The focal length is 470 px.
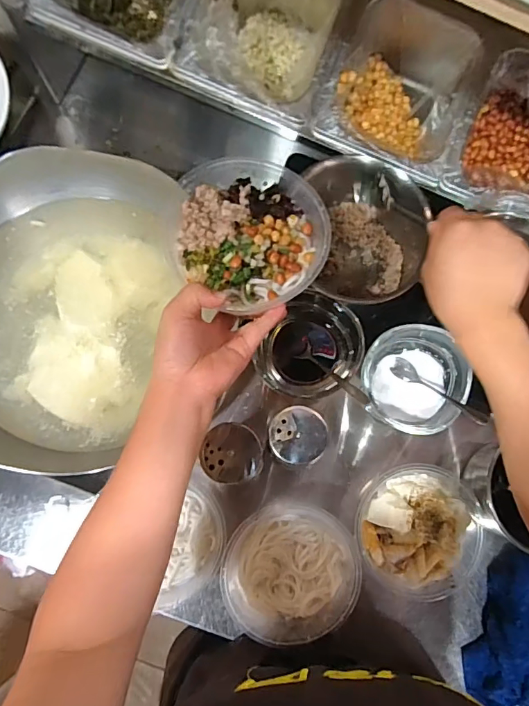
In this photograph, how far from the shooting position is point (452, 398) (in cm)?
47.6

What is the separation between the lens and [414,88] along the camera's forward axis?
1.986 ft

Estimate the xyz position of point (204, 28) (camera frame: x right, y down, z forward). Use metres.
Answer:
(-0.058, -0.344, 0.568)

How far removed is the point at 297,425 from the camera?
0.468 meters

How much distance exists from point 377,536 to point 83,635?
32.5cm

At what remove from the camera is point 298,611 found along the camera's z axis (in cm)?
48.7

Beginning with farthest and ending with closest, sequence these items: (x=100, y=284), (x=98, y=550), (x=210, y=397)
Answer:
(x=100, y=284) > (x=210, y=397) > (x=98, y=550)

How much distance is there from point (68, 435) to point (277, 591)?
303 millimetres

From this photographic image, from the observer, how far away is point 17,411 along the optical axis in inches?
22.85

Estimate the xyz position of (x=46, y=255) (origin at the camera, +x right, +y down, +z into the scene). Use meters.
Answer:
(-0.265, -0.113, 0.641)

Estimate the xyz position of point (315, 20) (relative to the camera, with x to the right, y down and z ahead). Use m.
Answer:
(0.069, -0.398, 0.625)

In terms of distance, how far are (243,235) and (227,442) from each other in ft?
0.638

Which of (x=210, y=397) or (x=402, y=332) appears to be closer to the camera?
(x=210, y=397)

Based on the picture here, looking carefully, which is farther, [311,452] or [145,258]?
[145,258]

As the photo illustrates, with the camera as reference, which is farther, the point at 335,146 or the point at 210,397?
the point at 335,146

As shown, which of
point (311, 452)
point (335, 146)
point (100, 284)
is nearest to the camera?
point (311, 452)

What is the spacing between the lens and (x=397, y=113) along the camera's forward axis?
0.613m

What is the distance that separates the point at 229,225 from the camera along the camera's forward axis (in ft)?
1.420

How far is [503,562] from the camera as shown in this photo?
0.507 m

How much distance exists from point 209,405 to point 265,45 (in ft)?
1.644

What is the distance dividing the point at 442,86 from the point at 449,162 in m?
0.128

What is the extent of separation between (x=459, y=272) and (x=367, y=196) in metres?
0.212

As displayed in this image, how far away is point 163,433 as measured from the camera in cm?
35.8
